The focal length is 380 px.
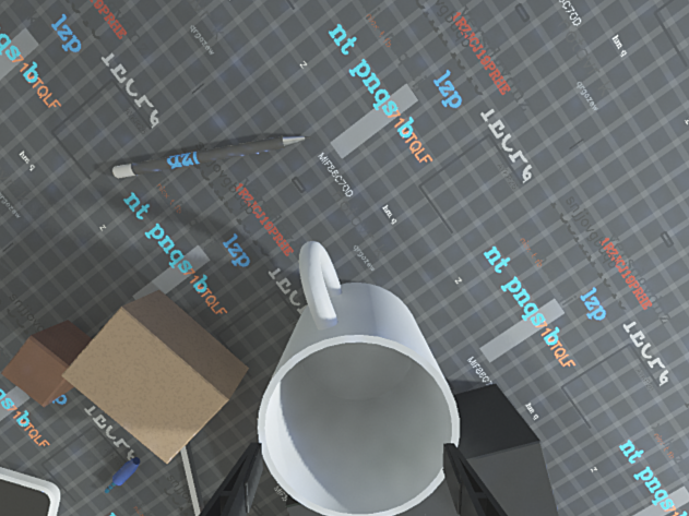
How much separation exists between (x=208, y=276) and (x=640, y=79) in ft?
0.966

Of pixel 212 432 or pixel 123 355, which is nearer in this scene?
pixel 123 355

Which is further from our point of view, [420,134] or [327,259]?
[420,134]

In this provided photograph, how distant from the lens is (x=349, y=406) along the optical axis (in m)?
0.250

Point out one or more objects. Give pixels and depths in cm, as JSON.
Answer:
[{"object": "plug", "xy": [123, 474], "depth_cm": 26.6}, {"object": "mug", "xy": [355, 402], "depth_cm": 25.6}, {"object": "block", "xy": [46, 361], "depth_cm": 22.9}, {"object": "box", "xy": [156, 373], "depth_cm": 21.7}, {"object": "pen", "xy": [205, 156], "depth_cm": 23.4}]

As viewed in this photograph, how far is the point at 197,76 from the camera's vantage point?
234mm

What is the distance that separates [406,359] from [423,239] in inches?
3.17

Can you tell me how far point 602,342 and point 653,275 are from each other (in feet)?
0.174

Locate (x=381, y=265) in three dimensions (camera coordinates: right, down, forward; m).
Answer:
(0.024, 0.005, 0.249)

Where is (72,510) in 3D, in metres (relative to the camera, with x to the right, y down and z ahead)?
(-0.201, 0.187, 0.281)

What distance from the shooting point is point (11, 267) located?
0.255 m

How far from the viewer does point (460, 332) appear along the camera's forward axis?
0.834ft

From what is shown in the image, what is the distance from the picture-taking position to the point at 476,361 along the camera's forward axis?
257 millimetres

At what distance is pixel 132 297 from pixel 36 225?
0.078 meters

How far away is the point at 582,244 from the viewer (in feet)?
0.800

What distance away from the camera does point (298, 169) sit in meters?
0.241

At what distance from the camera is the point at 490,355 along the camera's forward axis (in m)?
0.256
